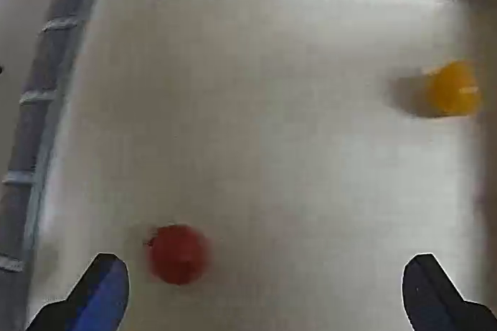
The red tomato at pixel 178,249 is roughly 2.1 cm across.
When the red tomato at pixel 178,249 and the white tray at pixel 242,88 are compared by camera distance, the farther is the white tray.
